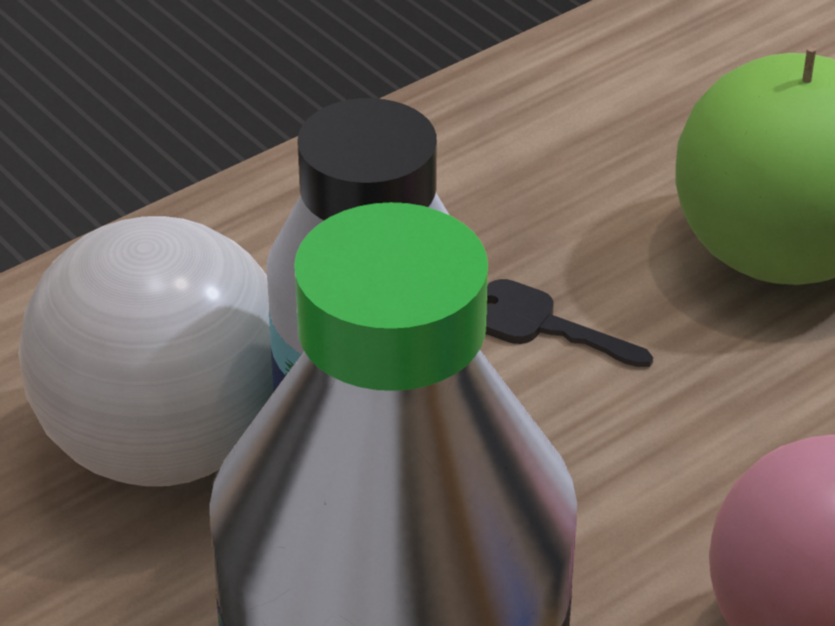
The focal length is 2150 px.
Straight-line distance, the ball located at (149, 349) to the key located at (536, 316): 13 cm.
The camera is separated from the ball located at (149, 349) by 50 cm.
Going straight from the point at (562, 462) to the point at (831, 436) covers 13 cm.
